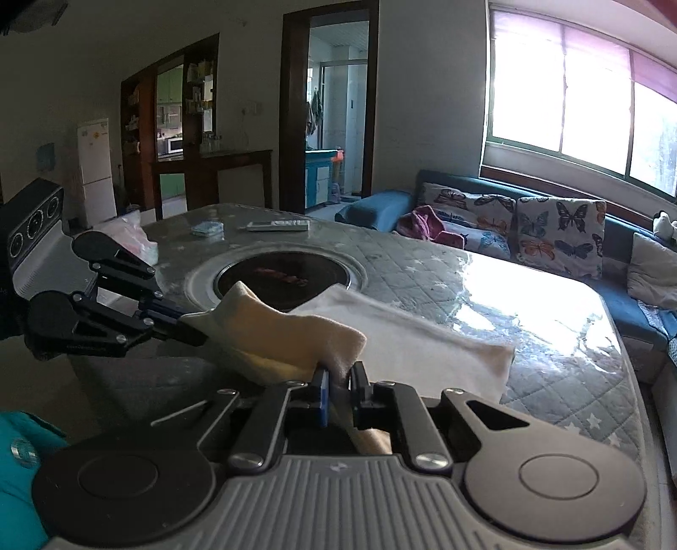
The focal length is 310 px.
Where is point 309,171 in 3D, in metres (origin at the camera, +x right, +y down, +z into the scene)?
(-0.311, -1.307, 3.191)

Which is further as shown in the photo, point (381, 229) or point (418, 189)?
point (418, 189)

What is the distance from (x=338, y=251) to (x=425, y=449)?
23.87 inches

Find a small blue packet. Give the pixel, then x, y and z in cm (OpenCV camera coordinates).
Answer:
(207,229), at (-32.6, -16.3, 73.1)

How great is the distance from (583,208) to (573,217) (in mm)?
95

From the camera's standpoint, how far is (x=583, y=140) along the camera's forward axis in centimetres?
184.9

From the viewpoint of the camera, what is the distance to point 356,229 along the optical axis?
0.806 m

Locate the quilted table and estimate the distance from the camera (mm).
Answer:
(550, 360), 350 mm

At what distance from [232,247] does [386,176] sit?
1778 mm

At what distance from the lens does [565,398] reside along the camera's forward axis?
0.287 meters

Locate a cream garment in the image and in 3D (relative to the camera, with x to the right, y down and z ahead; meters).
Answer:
(406,339), at (0.085, 0.056, 0.383)

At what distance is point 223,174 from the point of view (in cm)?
281.8

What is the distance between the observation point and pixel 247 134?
2541mm

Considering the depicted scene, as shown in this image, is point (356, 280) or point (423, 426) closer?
point (423, 426)

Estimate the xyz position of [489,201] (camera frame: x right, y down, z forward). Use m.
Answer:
(0.921, -0.563, 1.701)

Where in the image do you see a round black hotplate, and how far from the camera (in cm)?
(284, 275), 55.5 cm

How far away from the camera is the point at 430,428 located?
0.070 m

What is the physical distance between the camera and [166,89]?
3.506 meters

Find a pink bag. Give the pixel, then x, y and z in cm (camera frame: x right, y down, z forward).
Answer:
(136, 237), at (-40.3, -11.3, 52.8)

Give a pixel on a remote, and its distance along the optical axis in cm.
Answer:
(277, 225), 76.4 cm

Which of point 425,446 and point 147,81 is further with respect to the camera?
point 147,81

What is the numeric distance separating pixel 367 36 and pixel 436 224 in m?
3.198

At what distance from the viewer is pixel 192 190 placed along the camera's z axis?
10.112 ft
